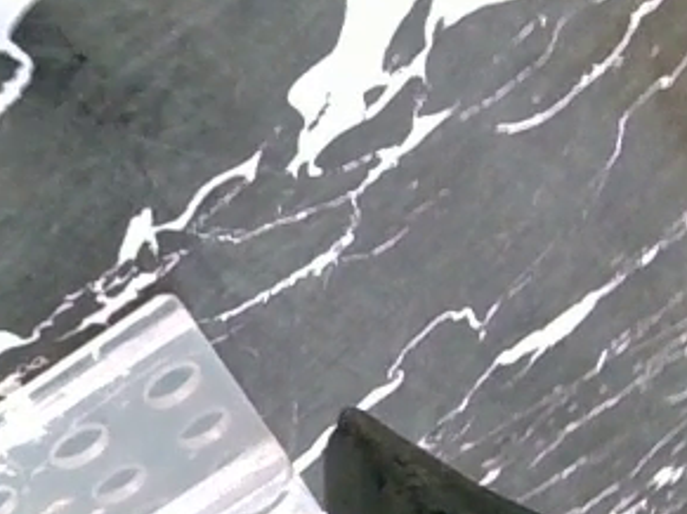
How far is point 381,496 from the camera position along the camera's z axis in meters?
0.122

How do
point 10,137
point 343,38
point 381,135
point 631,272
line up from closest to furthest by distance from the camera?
point 10,137
point 343,38
point 381,135
point 631,272

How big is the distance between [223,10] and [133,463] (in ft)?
0.221

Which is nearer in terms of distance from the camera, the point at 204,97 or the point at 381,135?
the point at 204,97

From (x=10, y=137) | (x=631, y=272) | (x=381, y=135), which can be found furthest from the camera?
(x=631, y=272)

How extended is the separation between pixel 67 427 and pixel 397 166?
69mm

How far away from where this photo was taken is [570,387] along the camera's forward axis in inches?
11.52

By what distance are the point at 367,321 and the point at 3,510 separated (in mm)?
83

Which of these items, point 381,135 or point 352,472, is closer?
point 352,472

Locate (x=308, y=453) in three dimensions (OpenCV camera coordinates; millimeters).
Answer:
(-8, 44, 233)

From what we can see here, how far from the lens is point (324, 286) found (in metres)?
0.189

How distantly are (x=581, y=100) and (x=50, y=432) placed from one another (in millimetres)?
109

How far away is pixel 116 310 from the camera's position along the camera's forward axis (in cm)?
15.9

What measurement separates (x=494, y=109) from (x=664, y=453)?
0.243m

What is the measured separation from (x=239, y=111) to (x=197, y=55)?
1.4cm

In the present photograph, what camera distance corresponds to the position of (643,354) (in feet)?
1.000

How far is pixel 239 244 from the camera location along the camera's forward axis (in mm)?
166

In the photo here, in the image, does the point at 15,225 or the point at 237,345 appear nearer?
the point at 15,225

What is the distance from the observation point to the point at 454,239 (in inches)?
7.97

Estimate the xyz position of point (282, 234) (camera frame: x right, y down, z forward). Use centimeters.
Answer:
(-1.1, -0.4, 17.0)

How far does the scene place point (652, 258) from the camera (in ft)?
0.860

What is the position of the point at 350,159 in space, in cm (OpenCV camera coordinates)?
(0.0, -1.5, 16.7)

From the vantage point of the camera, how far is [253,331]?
0.185m
